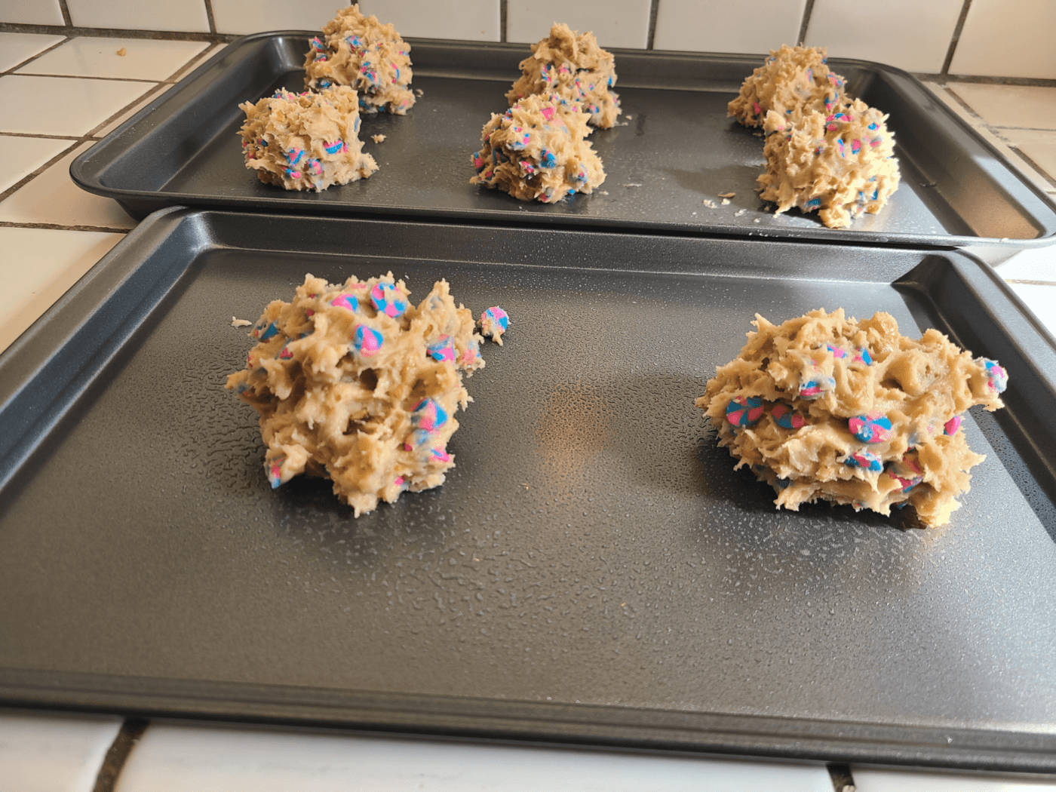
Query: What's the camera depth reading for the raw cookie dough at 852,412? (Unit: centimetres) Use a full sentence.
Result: In this image, the depth of the raw cookie dough at 852,412 is roughly 25.1 cm.
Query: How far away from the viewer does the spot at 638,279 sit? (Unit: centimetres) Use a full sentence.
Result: The spot at 638,279 has a depth from the camera of 32.6 cm.
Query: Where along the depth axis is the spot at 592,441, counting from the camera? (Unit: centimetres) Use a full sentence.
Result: The camera is separated from the spot at 592,441 by 27.3 cm.
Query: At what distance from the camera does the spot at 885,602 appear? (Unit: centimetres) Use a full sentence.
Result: The estimated depth of the spot at 885,602 from the camera is 23.9 cm.
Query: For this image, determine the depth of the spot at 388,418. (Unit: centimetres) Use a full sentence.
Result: From where the picture was taken, the spot at 388,418 is about 25.3 cm away.
